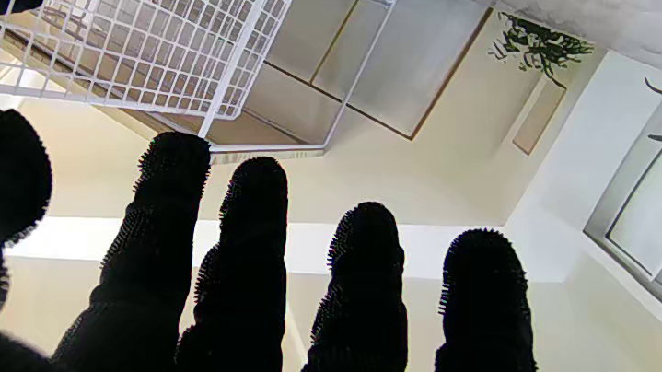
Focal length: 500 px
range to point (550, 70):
499 mm
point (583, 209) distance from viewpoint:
502 mm
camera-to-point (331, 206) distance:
508 mm
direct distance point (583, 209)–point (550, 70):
127 mm
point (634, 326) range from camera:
510 mm
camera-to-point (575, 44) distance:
501 mm
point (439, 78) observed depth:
495 mm
